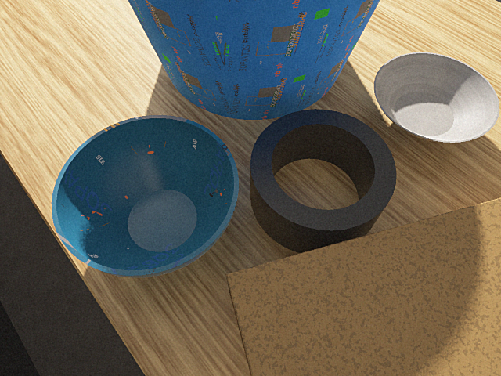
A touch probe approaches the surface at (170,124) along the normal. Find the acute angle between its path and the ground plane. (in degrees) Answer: 10
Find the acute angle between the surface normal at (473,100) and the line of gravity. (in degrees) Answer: 44
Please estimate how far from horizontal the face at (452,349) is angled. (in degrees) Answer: 0
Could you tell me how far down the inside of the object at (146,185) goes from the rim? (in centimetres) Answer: 5.4
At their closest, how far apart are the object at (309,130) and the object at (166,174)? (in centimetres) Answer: 1.1
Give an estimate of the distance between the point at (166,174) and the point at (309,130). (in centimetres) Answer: 12.4
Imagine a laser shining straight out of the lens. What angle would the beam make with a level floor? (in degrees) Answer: 60
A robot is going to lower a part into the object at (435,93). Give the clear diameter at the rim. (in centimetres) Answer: 10.5
